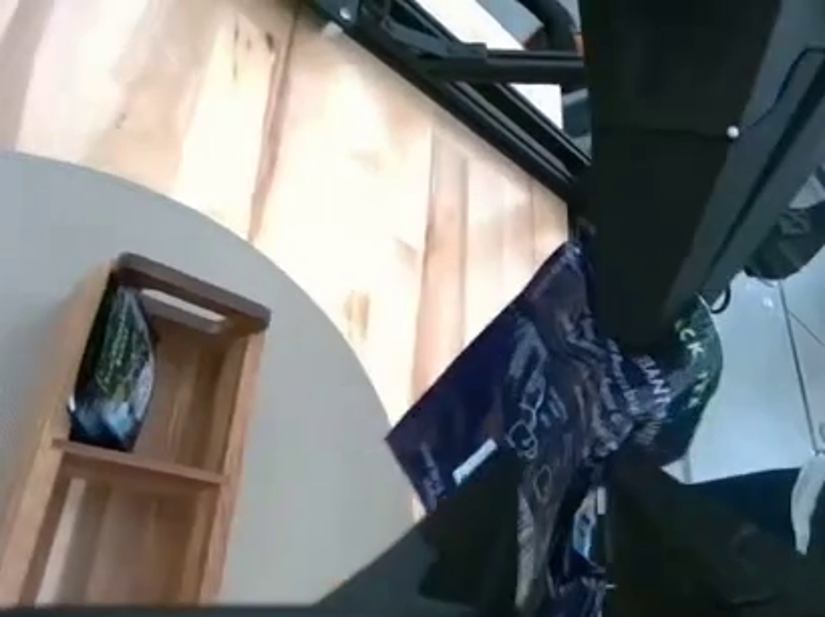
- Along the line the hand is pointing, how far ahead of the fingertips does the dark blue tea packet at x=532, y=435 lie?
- 19 millimetres more.
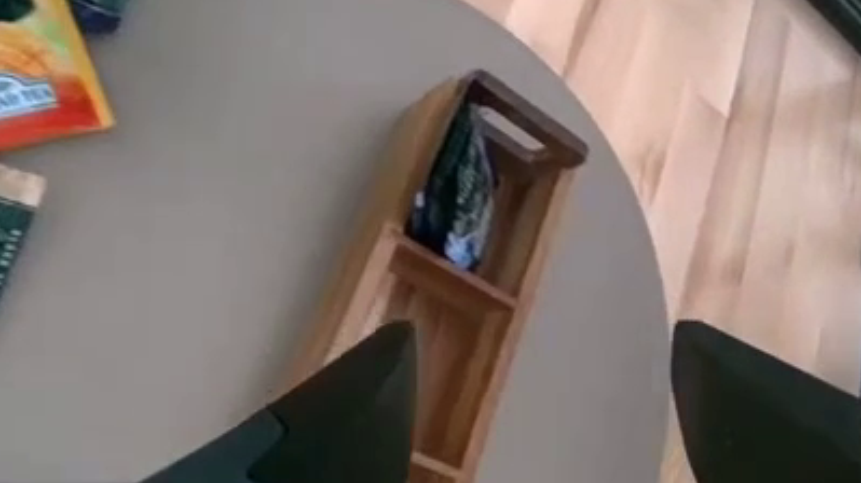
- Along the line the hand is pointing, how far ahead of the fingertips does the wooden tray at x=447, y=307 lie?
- 211 millimetres more.
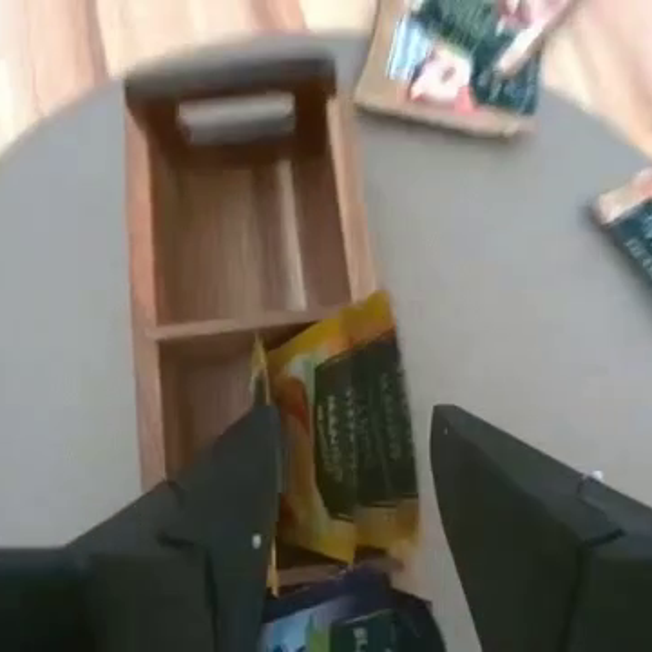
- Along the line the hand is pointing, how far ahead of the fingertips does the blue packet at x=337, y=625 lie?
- 23 millimetres more.
